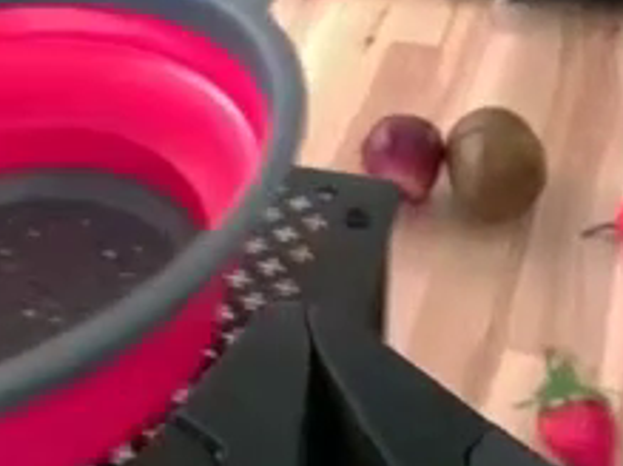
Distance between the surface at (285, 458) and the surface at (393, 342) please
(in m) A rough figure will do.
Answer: 0.39
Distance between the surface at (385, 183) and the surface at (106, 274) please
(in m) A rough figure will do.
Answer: 0.10
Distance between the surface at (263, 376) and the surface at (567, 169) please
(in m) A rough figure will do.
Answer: 0.50
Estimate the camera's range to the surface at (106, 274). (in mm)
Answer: 303
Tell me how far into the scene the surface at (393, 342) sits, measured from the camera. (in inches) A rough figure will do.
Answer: 18
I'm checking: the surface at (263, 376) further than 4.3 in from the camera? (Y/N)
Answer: N
